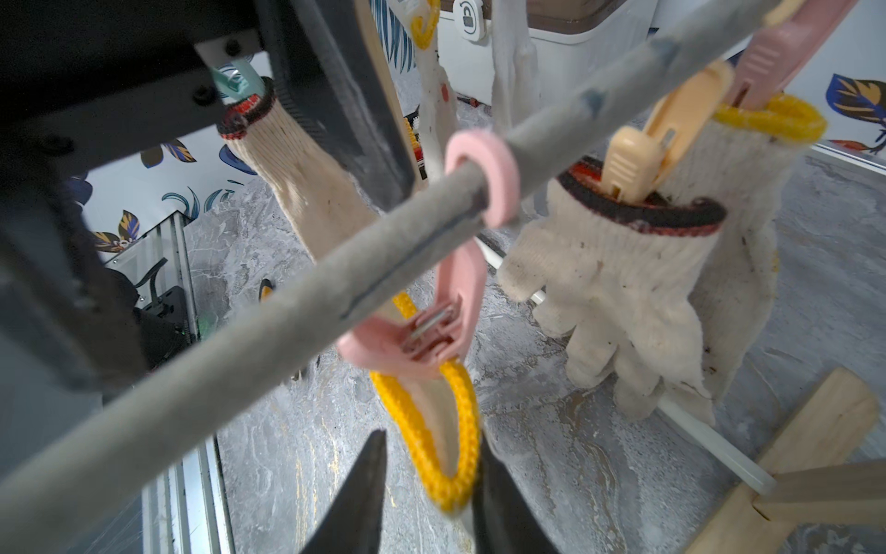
**Question:** How far past the fingertips, in the pointing direction, is the dark red-black cuff at pixel [643, 216]? Answer in cm.
**Answer:** 5.0 centimetres

**Question:** How far do the fingertips need to slide left or right to match up with the dark red-black cuff at pixel [643, 216]? Answer in cm.
**Answer:** right by 7.9 centimetres

**Question:** Should the arm shift up or down, in the image from its camera, to be aimed at the dark red-black cuff at pixel [643, 216]?
**Answer:** up

